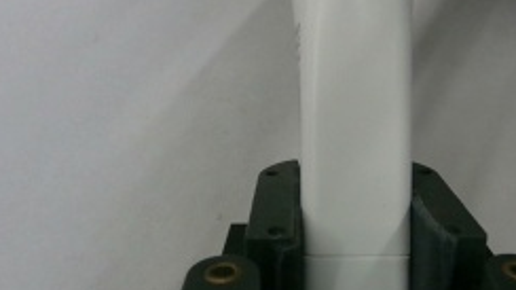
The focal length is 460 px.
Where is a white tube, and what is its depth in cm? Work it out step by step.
Location: (352, 1)
Edge pixels: (303, 117), (409, 117)
Apparent size = 409 - 303 = 106 px
True size: about 1.8 cm
Depth = focal length * true size / apparent size = 460 * 1.8 / 106 = 7.8 cm
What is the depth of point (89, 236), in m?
0.141
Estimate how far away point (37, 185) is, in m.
0.154
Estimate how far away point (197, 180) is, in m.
0.148
